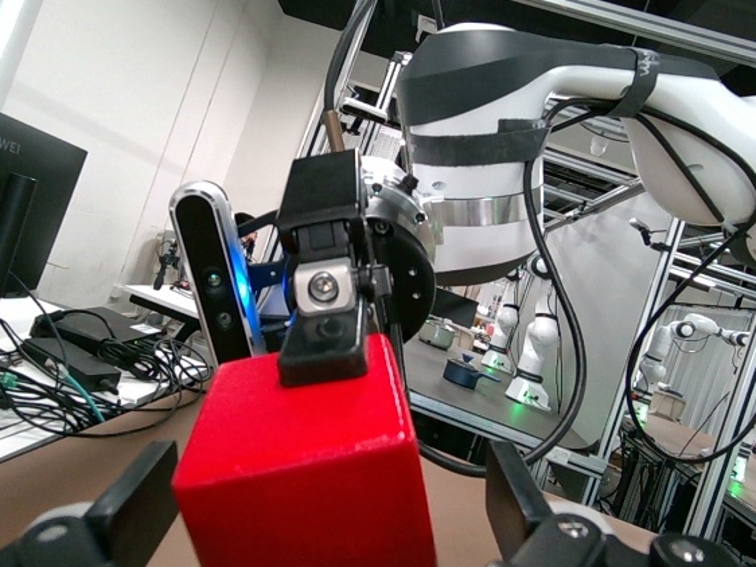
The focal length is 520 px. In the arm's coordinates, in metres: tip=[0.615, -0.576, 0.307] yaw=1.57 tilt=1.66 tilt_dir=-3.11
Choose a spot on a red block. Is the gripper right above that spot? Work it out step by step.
Red block: pixel (299, 477)
Spot straight below the gripper: (334, 451)
Offset right in the picture ≈ -0.008 m
Offset up in the picture ≈ -0.054 m
Picture right, in the arm's axes = (cos(yaw), sin(yaw)) = (cos(1.57), sin(1.57)) = (0.001, 1.000)
Picture up, in the arm's axes = (-sin(yaw), cos(yaw)) = (-1.000, 0.001)
Move = offset right × picture right + offset up × picture up = -0.008 × (0.001, 1.000) + (-0.054) × (-1.000, 0.001) = (0.054, -0.008) m
Goal = tip + move = (0.615, -0.576) + (0.054, -0.008) = (0.669, -0.584) m
Distance to move = √(0.054² + (-0.008)²) = 0.055 m
Lined up (within 0.02 m)? 0.055 ≥ 0.02, so no
